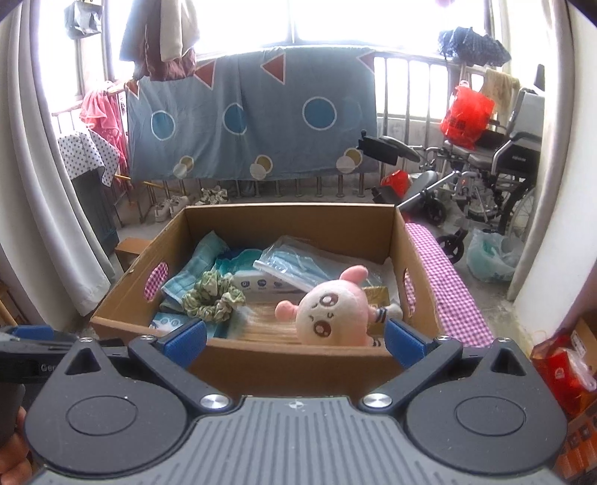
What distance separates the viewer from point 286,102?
1455 mm

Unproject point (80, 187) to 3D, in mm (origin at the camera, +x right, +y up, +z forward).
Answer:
(-1062, 332, 1038)

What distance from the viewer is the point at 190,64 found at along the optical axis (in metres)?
1.16

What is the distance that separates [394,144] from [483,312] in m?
0.81

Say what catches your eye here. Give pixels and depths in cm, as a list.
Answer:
- pink plush toy (336, 311): 28.1 cm
- cardboard box (284, 361): 21.4 cm
- teal towel (194, 271): 40.4 cm
- green scrunchie (212, 296): 36.1 cm
- wheelchair (496, 160): 84.7 cm

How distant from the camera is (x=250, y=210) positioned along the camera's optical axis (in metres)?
0.44

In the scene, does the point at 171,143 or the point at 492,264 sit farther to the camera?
the point at 171,143

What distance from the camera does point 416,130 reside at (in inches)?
60.36

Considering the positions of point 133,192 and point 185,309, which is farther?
point 133,192

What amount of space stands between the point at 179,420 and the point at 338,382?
0.646ft

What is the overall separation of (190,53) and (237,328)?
1.44m

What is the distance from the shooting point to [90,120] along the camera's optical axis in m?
1.36

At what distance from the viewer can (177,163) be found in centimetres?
166.0

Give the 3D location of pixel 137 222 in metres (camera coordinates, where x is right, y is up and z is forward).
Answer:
(-1.077, 0.219, 1.665)

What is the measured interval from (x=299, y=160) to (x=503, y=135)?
1.23m

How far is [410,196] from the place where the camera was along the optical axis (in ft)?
3.50

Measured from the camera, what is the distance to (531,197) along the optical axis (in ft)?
2.79

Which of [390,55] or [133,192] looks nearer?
[390,55]
